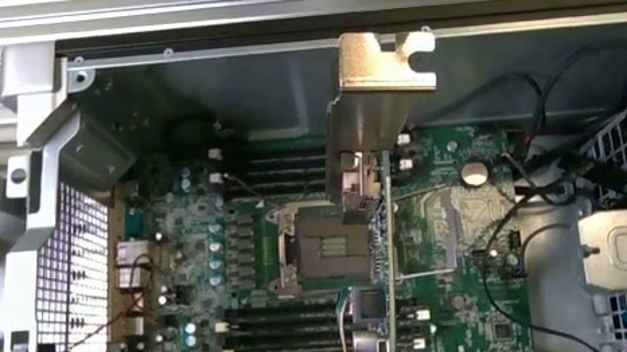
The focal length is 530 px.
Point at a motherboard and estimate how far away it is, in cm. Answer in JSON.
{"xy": [264, 296], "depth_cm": 40.9}
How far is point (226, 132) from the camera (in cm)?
41.3
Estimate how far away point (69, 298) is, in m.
0.32
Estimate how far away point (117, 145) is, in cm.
35.6
